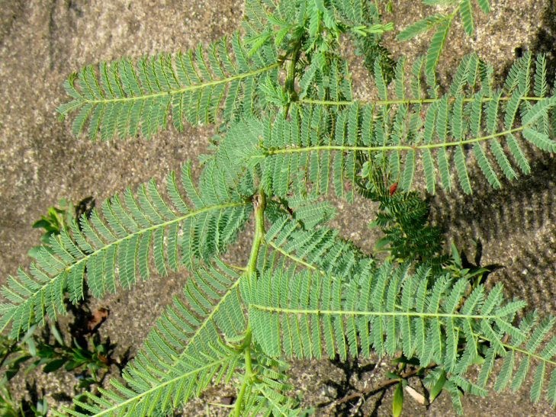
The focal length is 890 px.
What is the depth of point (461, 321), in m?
0.50
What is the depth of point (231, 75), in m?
0.59
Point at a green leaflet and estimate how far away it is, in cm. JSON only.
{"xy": [168, 90], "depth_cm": 58.9}
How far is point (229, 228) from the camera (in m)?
0.57
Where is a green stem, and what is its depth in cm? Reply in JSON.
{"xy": [390, 145], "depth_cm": 53.1}
